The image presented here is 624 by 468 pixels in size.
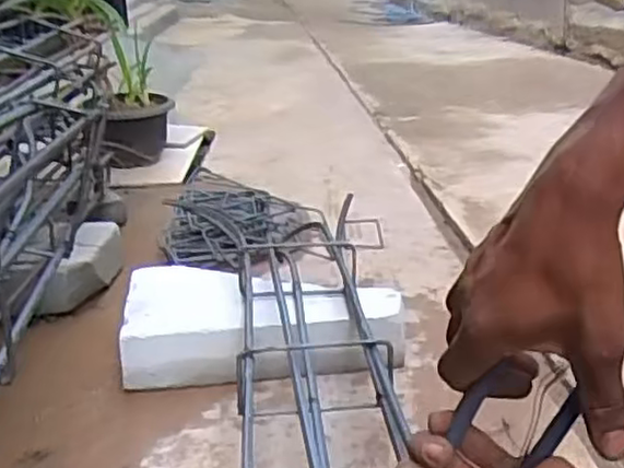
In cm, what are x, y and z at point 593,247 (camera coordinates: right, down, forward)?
(12.5, 0.6, 32.0)

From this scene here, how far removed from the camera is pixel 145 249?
1.629 meters

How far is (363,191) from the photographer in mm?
1637

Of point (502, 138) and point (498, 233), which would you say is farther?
point (502, 138)

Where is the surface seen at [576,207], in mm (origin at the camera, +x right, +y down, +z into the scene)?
(118, -12, 323)

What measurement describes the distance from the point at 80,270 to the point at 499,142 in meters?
1.413

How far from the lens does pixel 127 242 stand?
63.79 inches

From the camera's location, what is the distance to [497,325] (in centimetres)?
34.6

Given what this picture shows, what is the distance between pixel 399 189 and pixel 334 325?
2.702ft

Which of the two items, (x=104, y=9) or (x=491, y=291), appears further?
(x=104, y=9)

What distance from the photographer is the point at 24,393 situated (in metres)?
0.903

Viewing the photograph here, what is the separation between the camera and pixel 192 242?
4.355 feet

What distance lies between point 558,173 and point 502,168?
5.137ft

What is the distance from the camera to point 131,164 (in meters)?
1.816

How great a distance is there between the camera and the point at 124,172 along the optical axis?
70.61 inches

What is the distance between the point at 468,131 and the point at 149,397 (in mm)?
1632

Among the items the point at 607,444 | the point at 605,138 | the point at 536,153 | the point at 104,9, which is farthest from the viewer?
the point at 536,153

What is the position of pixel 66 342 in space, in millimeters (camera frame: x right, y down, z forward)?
(-333, 148, 1046)

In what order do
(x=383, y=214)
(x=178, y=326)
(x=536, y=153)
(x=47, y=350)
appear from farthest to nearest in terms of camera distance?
(x=536, y=153), (x=383, y=214), (x=47, y=350), (x=178, y=326)

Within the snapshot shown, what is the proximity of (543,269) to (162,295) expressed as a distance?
71.8cm

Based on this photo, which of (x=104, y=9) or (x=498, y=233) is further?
(x=104, y=9)

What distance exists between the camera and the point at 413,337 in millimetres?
1016

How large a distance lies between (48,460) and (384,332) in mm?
401
